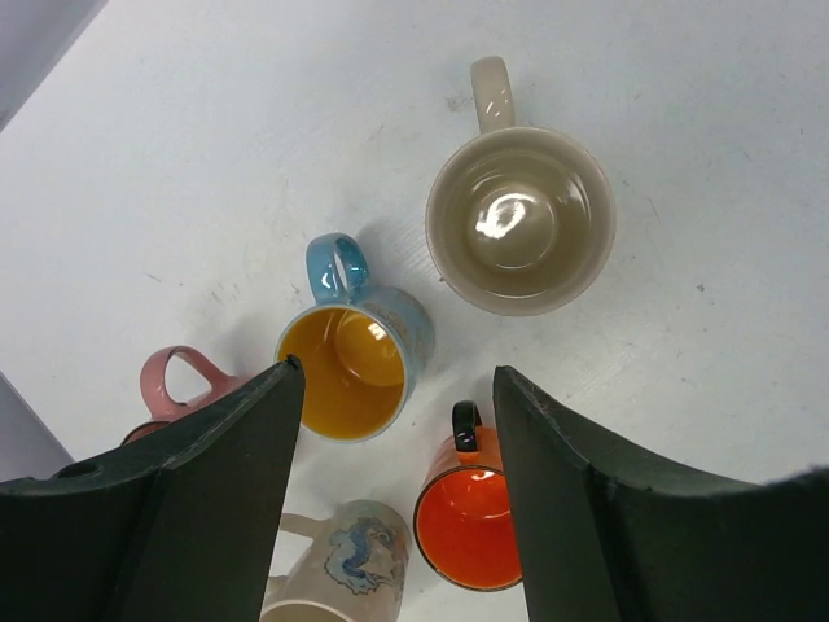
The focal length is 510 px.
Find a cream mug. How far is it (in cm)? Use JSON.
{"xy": [520, 210], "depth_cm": 28.5}
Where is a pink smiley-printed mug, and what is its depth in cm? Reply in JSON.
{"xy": [165, 408], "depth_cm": 33.4}
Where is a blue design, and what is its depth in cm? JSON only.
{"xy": [367, 560], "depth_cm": 35.3}
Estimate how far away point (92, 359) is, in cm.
46.5
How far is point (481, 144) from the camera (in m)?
0.249
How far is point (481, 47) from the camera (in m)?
0.368
